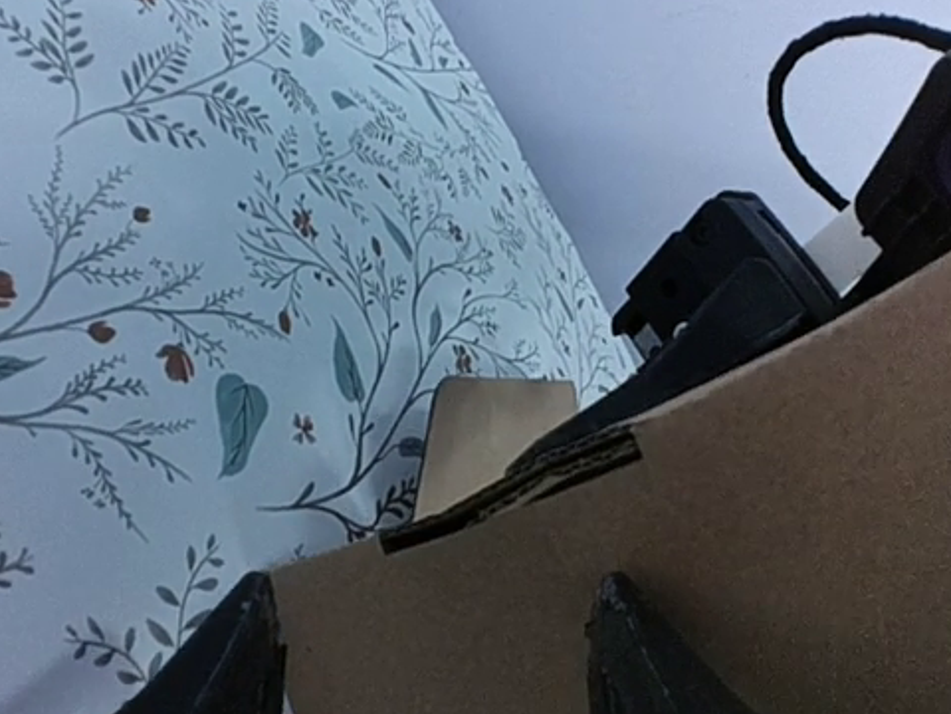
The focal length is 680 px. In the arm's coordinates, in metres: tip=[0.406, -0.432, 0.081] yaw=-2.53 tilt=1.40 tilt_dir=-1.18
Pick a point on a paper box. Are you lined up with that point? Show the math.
Paper box: at (846, 514)
Spot straight below the gripper: (436, 610)
Error right in the picture ≈ 0.004 m
Error up in the picture ≈ -0.004 m
Picture right, in the arm's axes = (cos(yaw), sin(yaw)) = (cos(-2.53), sin(-2.53)) = (-0.819, -0.574)
Picture up, in the arm's axes = (-sin(yaw), cos(yaw)) = (0.574, -0.819)
Move = error right · picture right + error up · picture up = 0.004 · (-0.819, -0.574) + (-0.004) · (0.574, -0.819) = (-0.006, 0.001) m
Target = tip + move = (0.406, -0.432) + (-0.006, 0.001) = (0.400, -0.431) m
Distance to move = √((-0.006)² + 0.001²) = 0.006 m
Lined up (within 0.02 m)? 0.006 < 0.02, so yes
